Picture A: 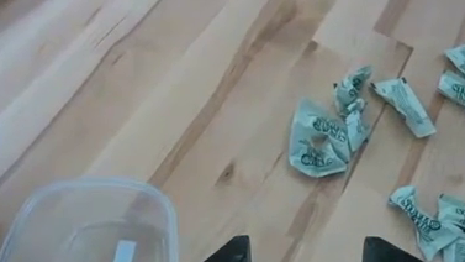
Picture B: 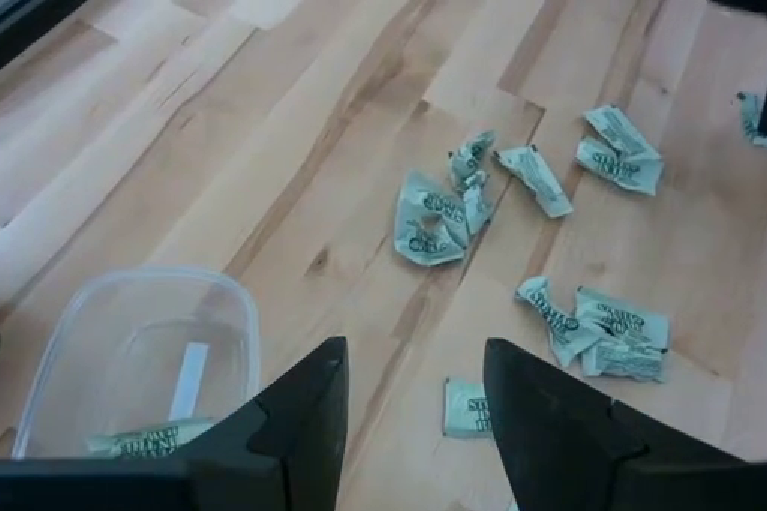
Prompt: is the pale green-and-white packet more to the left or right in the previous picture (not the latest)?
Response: right

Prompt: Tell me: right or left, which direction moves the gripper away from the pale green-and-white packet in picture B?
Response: left

